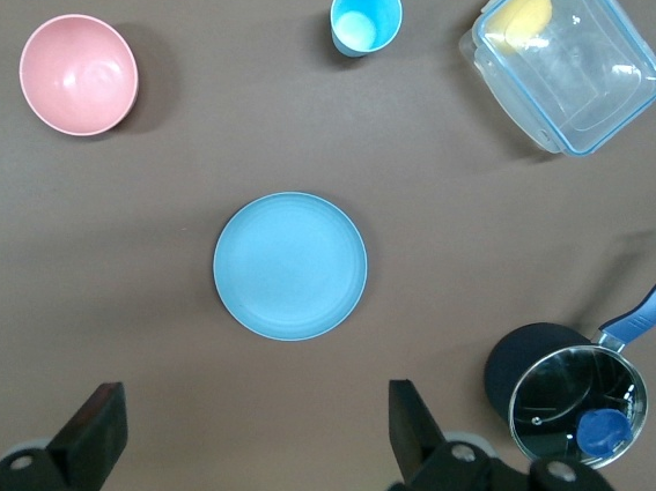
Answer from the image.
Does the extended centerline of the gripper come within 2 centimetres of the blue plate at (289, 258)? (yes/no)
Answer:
no
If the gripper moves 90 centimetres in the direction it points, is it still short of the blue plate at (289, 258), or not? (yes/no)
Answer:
no
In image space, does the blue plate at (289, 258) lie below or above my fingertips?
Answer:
above
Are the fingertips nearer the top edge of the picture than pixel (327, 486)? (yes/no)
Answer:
yes
